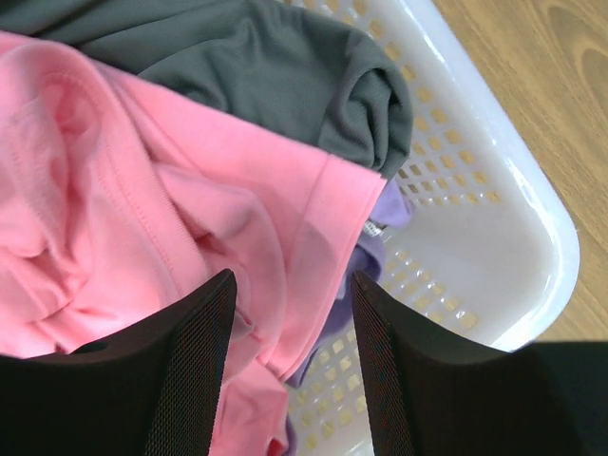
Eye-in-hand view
(1) Would moving the gripper 3 in in its pointing direction leave it still before the pink cloth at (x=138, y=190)?
Solution: No.
(2) Looking down from my wrist, is the pink cloth off to my left?
Solution: Yes.
